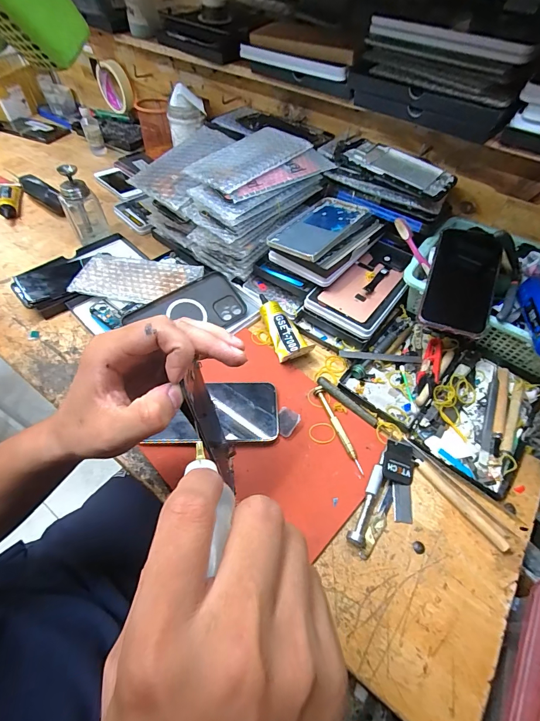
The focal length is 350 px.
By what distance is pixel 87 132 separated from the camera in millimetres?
738

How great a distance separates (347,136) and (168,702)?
25.39 inches

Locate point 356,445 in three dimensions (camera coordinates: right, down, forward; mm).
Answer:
(97, 95, 388)

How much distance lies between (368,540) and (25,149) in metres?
1.002

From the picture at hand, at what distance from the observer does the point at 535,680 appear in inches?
11.81

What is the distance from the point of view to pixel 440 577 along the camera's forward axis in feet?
1.039

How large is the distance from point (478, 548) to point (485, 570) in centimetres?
1.8

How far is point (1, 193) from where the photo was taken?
0.635 meters

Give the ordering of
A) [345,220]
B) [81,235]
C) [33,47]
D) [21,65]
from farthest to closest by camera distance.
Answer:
[21,65] → [81,235] → [345,220] → [33,47]

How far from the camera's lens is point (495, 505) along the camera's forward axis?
1.158 ft

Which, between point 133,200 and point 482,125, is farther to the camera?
point 133,200

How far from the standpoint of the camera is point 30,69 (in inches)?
31.51

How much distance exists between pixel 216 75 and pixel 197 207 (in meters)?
0.326

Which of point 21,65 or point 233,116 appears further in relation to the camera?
point 21,65

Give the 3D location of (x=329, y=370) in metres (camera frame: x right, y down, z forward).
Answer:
(0.078, 0.013, 0.452)

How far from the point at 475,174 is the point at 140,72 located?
0.682 meters

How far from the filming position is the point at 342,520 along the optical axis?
34.1cm

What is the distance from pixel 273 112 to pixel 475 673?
0.771 meters

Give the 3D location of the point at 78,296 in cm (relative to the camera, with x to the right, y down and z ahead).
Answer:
(-26.9, -9.0, 48.8)

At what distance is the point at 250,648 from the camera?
0.364 feet

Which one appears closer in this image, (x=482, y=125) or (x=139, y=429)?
(x=139, y=429)

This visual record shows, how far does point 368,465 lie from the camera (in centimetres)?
37.3

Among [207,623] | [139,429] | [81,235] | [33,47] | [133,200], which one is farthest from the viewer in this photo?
[133,200]
